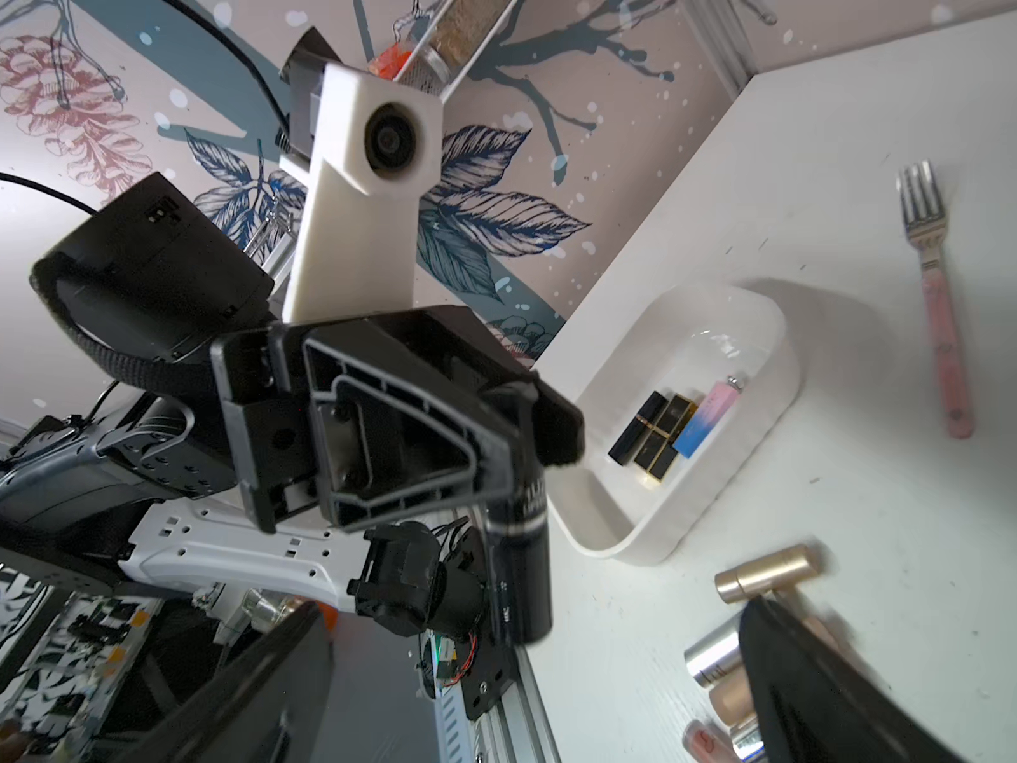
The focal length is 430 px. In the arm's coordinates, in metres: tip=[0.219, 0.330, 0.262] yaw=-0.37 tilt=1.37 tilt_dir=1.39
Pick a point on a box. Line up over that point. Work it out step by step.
Box: at (686, 503)
Spot straight below the gripper: below the image
Error right in the image ≈ -0.041 m
Error up in the image ≈ 0.147 m
Image right, in the arm's axes = (cos(yaw), sin(yaw)) = (cos(-0.37), sin(-0.37)) = (0.932, -0.362)
Image up, in the arm's axes = (-sin(yaw), cos(yaw)) = (0.362, 0.932)
Move = error right × image right + error up × image up = -0.041 × (0.932, -0.362) + 0.147 × (0.362, 0.932) = (0.015, 0.152) m
New position = tip + move = (0.219, 0.330) + (0.015, 0.152) = (0.234, 0.482) m
Length of the move = √(0.015² + 0.152²) = 0.153 m
Lined up already (within 0.02 m)? 0.153 ≥ 0.02, so no
